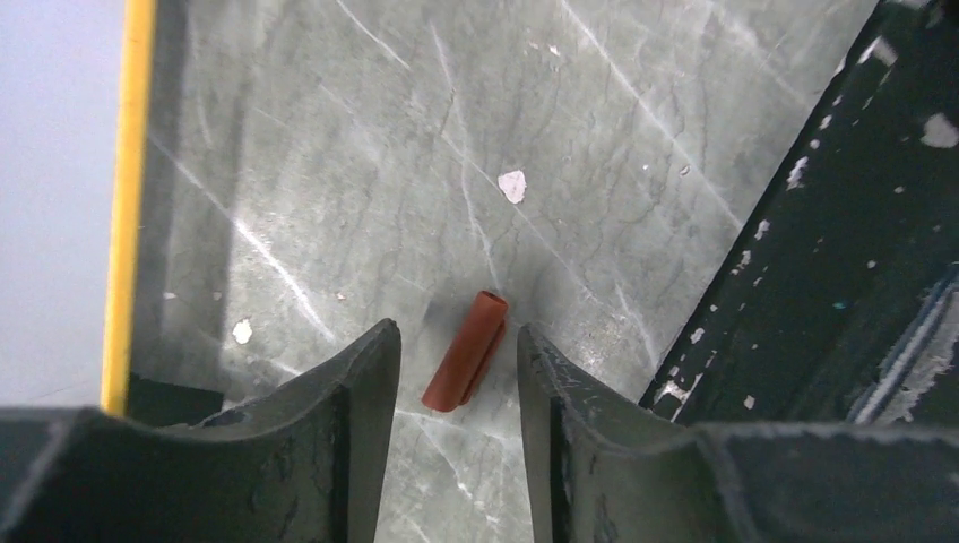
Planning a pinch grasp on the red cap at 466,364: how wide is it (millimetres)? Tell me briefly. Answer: The estimated width of the red cap at 466,364 is 15 mm.
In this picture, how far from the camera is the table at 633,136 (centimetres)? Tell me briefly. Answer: From where the picture was taken, the table at 633,136 is about 15 cm away.
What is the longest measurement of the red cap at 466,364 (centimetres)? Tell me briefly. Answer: The longest side of the red cap at 466,364 is approximately 4 cm.
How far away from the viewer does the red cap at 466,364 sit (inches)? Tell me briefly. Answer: The range from the camera to the red cap at 466,364 is 6 in.
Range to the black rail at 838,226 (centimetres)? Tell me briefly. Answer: The black rail at 838,226 lies at roughly 15 cm from the camera.
